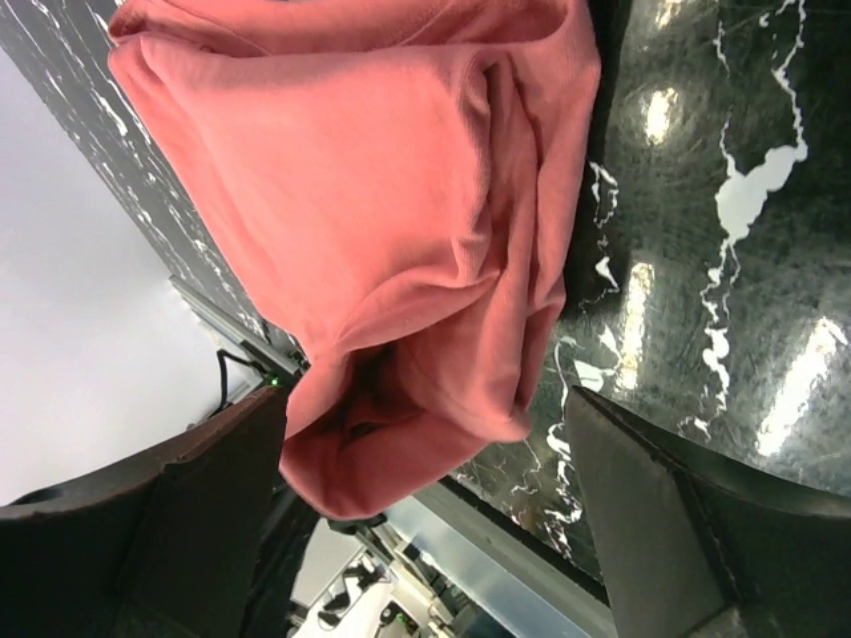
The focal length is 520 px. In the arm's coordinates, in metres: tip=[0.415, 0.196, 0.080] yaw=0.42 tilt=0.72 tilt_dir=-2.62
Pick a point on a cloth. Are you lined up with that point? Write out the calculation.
Cloth: at (376, 156)
Going straight down, the gripper lands at: (512, 303)
Gap right in the image ≈ -0.057 m
Gap up in the image ≈ 0.029 m
Image right, in the arm's axes = (cos(yaw), sin(yaw)) = (cos(0.42), sin(0.42)) = (0.913, 0.408)
Image up, in the arm's axes = (-sin(yaw), cos(yaw)) = (-0.408, 0.913)
Move = gap right × image right + gap up × image up = -0.057 × (0.913, 0.408) + 0.029 × (-0.408, 0.913) = (-0.064, 0.003) m
Goal = tip + move = (0.415, 0.196) + (-0.064, 0.003) = (0.351, 0.199) m
Distance to move = √((-0.064)² + 0.003²) = 0.064 m
Lined up (within 0.02 m)? 0.064 ≥ 0.02, so no
